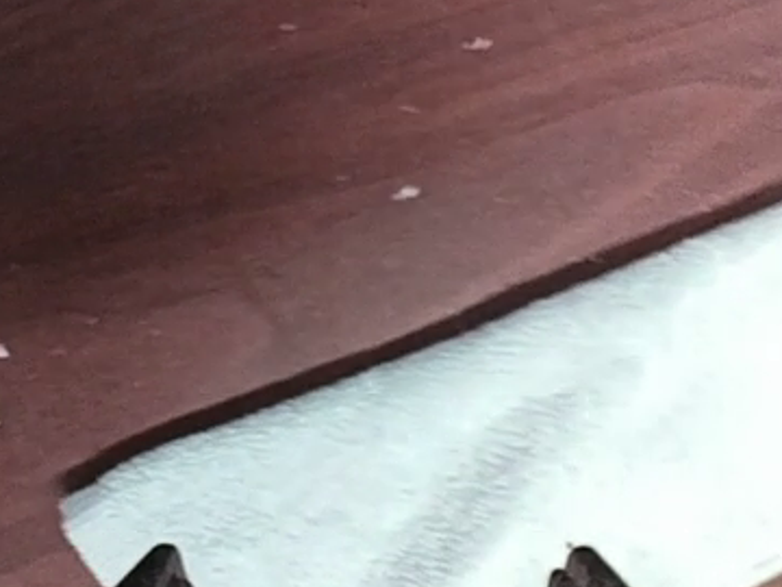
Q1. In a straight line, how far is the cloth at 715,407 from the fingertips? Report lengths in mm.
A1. 160

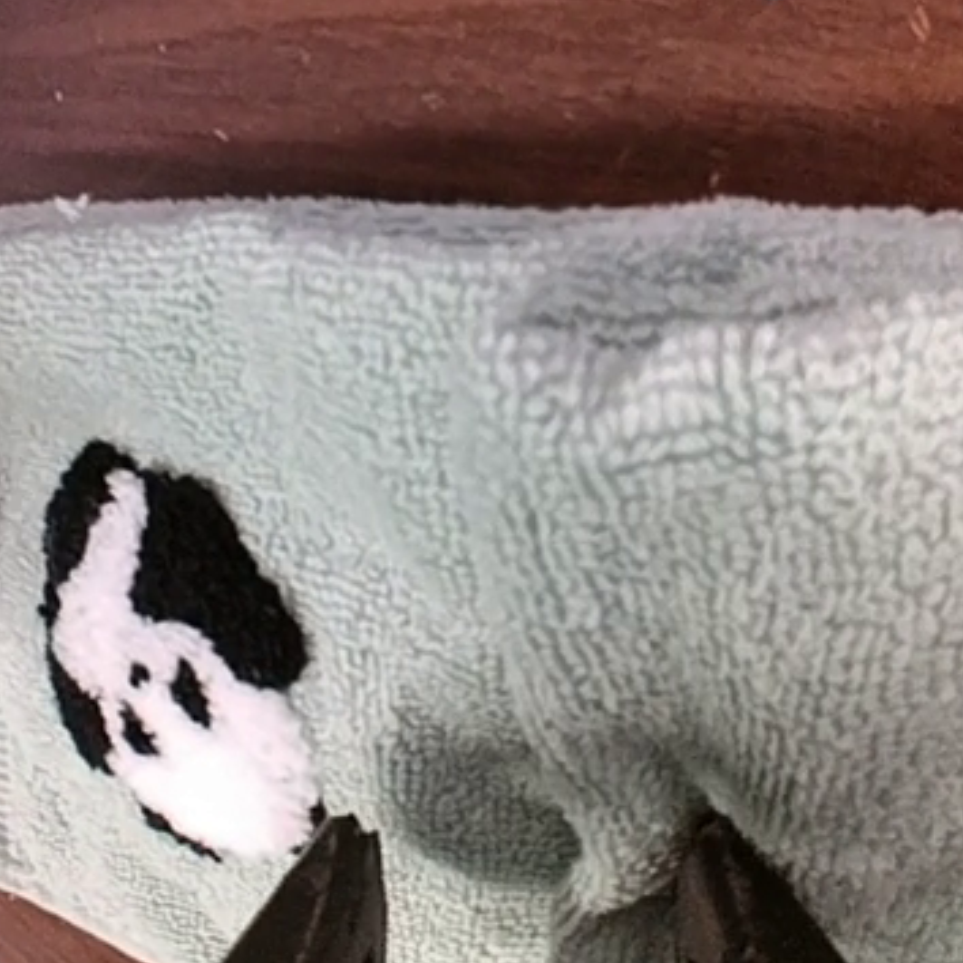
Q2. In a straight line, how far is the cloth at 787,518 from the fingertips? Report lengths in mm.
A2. 54

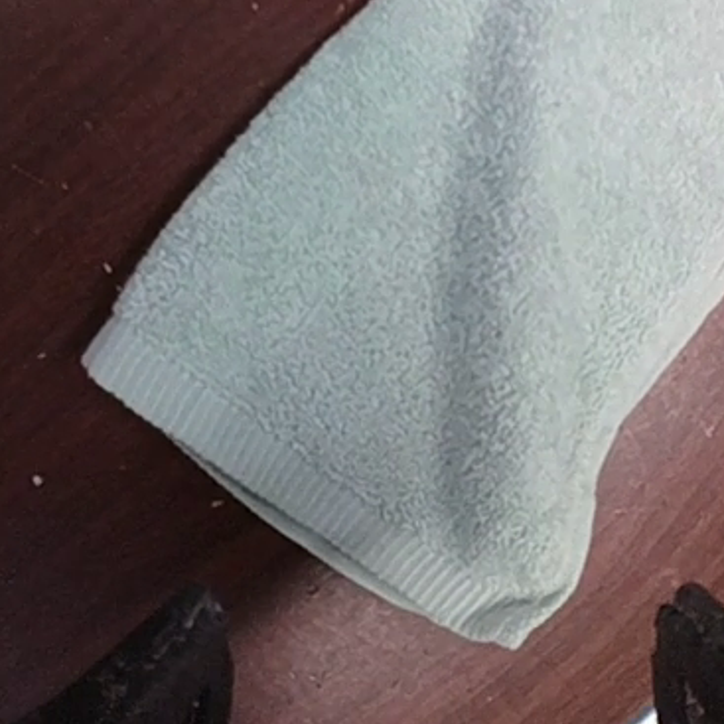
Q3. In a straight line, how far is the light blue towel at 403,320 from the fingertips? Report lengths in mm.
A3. 81

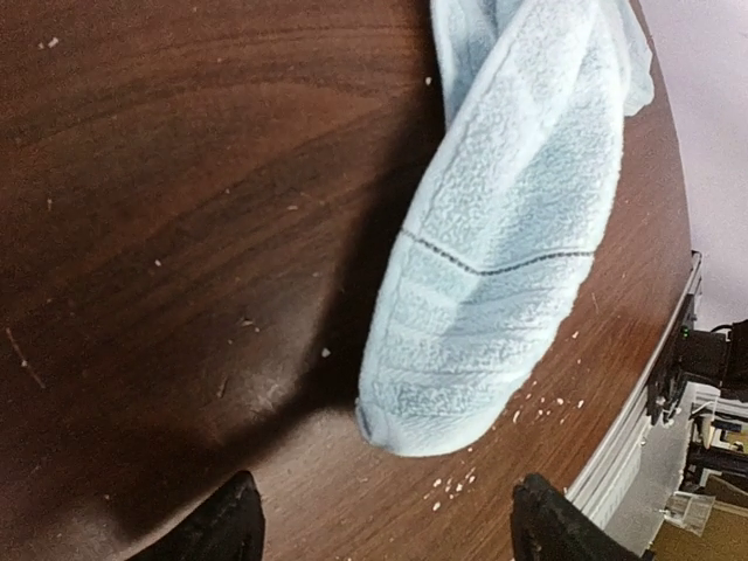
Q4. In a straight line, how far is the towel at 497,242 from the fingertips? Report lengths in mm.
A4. 96

